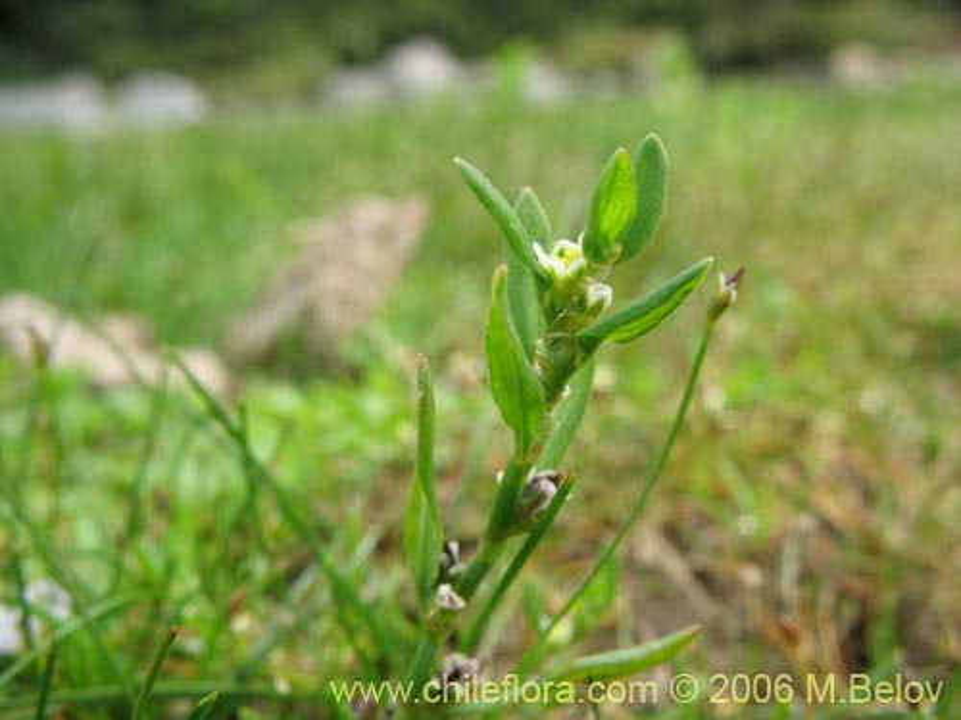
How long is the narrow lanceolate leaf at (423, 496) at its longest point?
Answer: approximately 1.8 centimetres
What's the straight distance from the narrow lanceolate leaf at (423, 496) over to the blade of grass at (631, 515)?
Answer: approximately 1.6 centimetres
